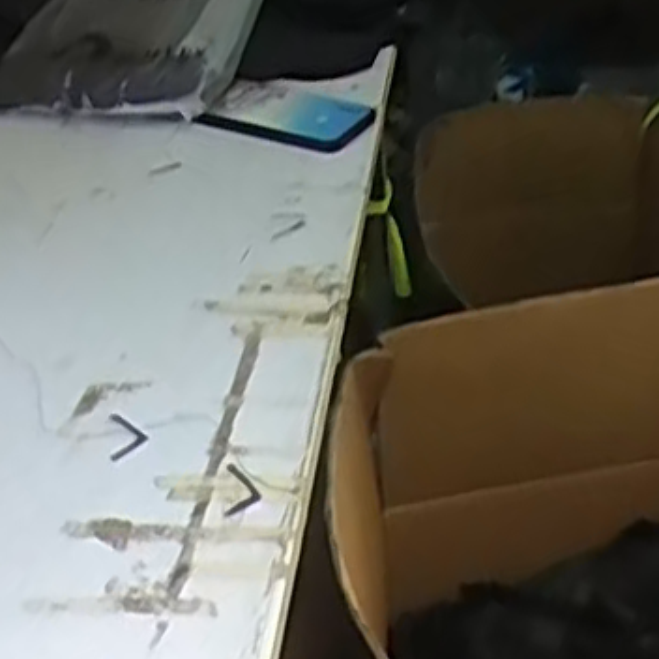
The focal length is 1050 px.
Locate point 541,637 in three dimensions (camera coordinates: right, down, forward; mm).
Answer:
(215, 311, 1066)

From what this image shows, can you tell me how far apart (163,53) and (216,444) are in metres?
0.452

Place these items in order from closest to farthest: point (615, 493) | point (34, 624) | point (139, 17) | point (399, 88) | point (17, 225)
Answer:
point (34, 624)
point (17, 225)
point (139, 17)
point (615, 493)
point (399, 88)

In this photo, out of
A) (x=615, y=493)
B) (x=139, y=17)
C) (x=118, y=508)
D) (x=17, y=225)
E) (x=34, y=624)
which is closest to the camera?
(x=34, y=624)

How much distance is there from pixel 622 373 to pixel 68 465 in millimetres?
685

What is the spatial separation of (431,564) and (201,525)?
26.57 inches

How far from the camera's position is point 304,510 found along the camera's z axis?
1.891 feet

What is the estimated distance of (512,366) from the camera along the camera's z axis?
117.2 centimetres

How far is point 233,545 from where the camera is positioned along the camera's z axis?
1.828 feet

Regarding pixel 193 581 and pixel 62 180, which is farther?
pixel 62 180

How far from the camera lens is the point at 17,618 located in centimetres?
53.2

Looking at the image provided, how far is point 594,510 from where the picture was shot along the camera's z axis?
3.760 feet

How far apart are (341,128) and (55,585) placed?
479mm

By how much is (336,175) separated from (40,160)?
251 mm

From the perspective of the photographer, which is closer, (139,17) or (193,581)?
(193,581)

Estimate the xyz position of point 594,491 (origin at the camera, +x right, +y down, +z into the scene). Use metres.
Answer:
(0.284, 0.174, 1.125)

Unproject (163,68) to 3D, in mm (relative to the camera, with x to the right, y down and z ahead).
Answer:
(-146, -230, 926)

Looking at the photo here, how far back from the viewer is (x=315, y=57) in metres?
1.223

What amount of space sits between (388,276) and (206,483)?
62.6 centimetres

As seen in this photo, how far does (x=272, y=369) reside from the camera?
657 millimetres

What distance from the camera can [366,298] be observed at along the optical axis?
1.196 meters

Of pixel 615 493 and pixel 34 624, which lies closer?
pixel 34 624

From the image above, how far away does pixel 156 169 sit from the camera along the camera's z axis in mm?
869
